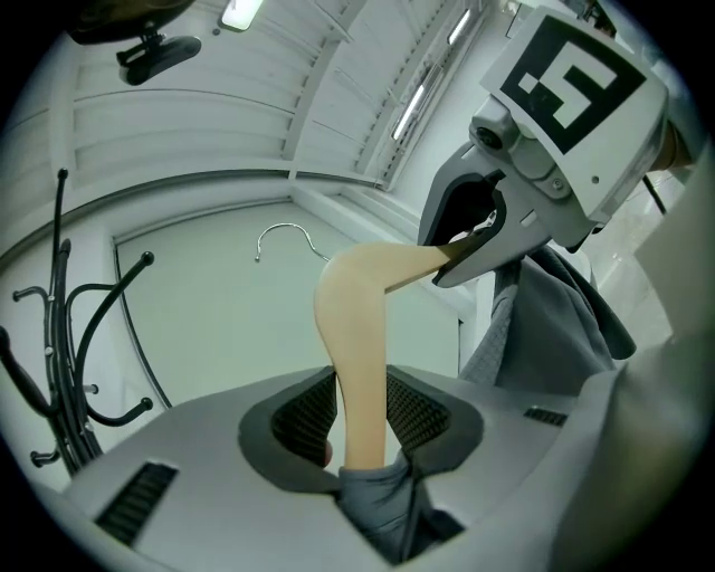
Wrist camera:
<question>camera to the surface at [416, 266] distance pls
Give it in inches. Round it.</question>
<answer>5in</answer>
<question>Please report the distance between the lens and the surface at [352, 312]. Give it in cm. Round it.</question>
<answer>11cm</answer>
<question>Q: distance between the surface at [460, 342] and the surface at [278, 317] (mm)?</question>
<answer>1240mm</answer>
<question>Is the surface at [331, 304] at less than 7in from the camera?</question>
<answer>yes</answer>
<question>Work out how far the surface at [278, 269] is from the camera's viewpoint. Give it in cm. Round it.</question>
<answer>90cm</answer>
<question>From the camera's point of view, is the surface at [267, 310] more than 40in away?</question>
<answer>no</answer>
